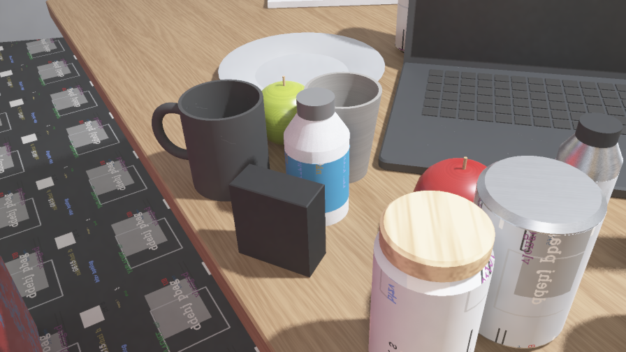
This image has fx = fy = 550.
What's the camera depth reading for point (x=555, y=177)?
33.9 cm
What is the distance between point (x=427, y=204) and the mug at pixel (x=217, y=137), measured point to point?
21.6 cm
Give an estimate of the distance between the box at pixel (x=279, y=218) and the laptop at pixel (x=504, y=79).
37.9 cm
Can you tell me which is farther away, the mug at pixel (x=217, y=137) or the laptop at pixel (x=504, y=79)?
the laptop
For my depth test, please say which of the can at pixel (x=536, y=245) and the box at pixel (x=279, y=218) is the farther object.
the box
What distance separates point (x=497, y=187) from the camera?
33.2 cm
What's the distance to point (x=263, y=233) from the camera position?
42.1 cm
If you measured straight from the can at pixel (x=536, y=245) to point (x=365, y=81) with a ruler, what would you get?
24.5 cm
